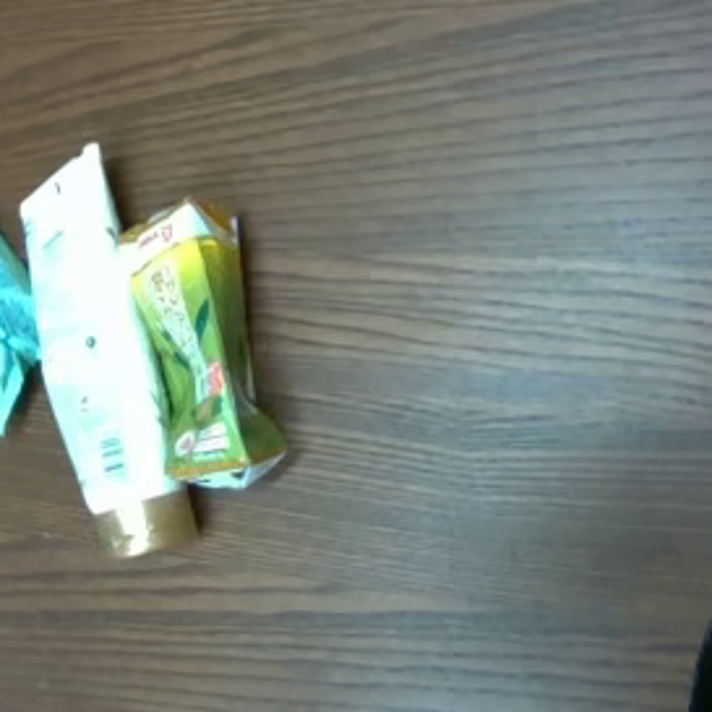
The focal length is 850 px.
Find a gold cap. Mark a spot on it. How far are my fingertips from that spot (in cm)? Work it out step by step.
Where the fingertips would meet: at (277, 658), depth ~ 9.5 cm
Gold cap: at (144, 525), depth ~ 40.8 cm
Ahead = object depth - fingertip depth = 40.8 - 9.5 = 31.3 cm
Right of the fingertips ~ -6.5 cm
Down from the fingertips ~ 5.1 cm
Total distance = sqrt(ahead**2 + right**2 + down**2) = sqrt(31.3**2 + (-6.5)**2 + 5.1**2) = 32.4 cm
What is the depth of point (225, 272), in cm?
40.6
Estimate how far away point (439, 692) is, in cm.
39.8
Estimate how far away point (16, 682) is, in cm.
48.0
